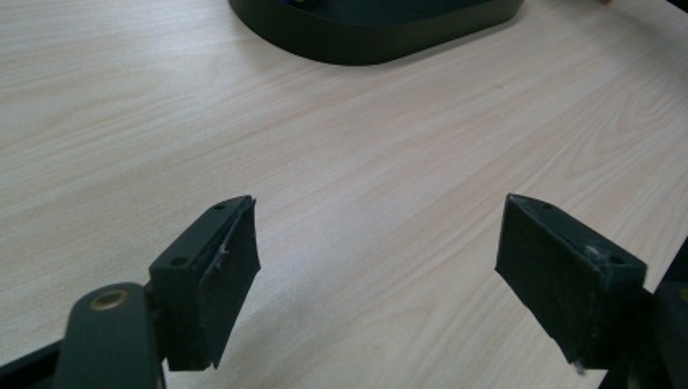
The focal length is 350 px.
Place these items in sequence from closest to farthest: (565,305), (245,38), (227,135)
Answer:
1. (565,305)
2. (227,135)
3. (245,38)

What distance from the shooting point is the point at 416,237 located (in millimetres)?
172

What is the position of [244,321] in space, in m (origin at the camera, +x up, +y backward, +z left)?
(-0.049, -0.134, 0.038)

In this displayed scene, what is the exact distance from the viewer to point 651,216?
0.218 metres

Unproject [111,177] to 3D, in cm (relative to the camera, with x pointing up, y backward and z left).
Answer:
(0.8, -15.3, 10.2)

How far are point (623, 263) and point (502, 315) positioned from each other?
10.6 cm

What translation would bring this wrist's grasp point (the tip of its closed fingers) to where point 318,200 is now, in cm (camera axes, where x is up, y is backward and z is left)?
(0.5, -5.8, 2.2)

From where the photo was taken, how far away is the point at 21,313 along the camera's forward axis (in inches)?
4.73

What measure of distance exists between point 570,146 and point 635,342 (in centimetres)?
21.0

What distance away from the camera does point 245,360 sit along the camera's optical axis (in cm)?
12.8

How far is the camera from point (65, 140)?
0.517ft

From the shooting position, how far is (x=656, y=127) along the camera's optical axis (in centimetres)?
27.7

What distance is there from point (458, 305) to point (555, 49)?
0.887 feet

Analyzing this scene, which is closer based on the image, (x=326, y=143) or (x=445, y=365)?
(x=445, y=365)

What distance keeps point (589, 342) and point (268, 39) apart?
0.223 m

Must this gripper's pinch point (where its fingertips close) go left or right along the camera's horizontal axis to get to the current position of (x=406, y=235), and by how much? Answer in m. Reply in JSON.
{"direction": "right", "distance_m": 0.021}

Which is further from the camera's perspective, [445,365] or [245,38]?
[245,38]

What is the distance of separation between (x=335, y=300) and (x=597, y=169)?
201mm

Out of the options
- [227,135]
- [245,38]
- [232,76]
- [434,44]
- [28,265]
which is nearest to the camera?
[28,265]

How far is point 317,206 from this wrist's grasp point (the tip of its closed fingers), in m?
0.060

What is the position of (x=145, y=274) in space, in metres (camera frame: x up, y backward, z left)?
(-0.031, -0.135, 0.077)

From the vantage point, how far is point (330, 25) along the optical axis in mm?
204

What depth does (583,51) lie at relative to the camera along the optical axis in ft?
1.049

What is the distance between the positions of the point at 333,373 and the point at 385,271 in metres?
0.048

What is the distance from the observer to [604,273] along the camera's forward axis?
6.4cm

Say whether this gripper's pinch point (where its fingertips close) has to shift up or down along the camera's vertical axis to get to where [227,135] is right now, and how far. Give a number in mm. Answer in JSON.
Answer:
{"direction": "up", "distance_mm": 38}

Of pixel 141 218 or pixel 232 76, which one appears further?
pixel 232 76
